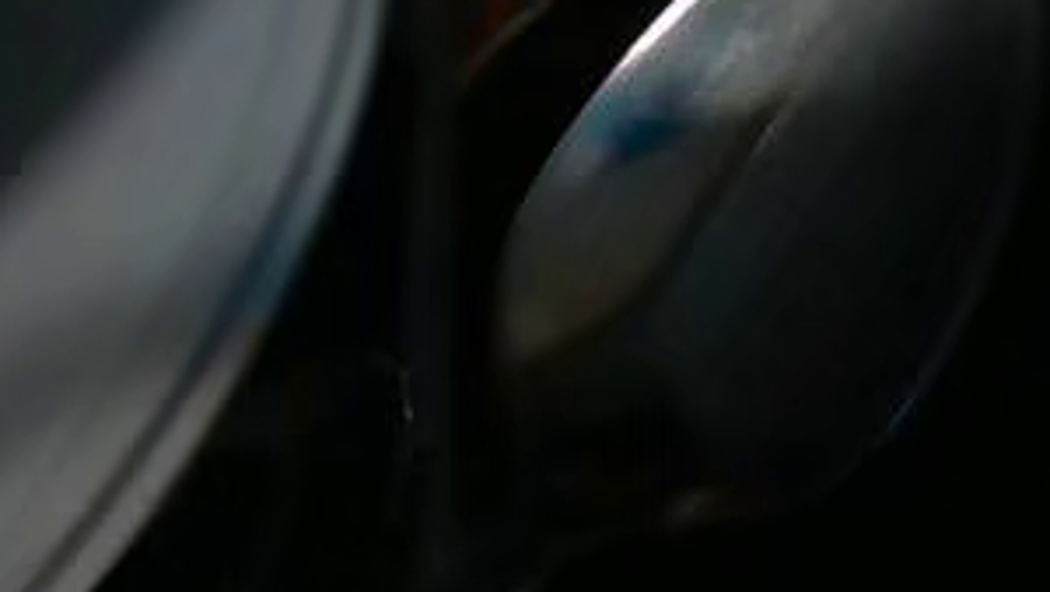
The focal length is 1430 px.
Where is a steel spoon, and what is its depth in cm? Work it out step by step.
Location: (785, 190)
Endpoints: (504, 262), (845, 476)
Apparent size = √((845 − 504)² + (476 − 262)²) = 403 px
True size ≈ 3.6 cm
Distance from the camera = focal length × true size ÷ apparent size = 1430 × 3.6 ÷ 403 = 12.8 cm
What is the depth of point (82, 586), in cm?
11.7
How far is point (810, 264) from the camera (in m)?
0.12
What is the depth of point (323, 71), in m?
0.14
